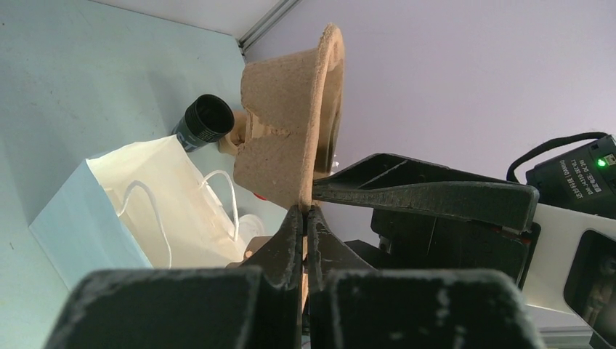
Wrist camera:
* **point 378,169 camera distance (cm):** 20.6
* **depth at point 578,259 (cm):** 15.4
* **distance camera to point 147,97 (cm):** 67.8
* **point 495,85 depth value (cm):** 66.7
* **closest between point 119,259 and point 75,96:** point 119,259
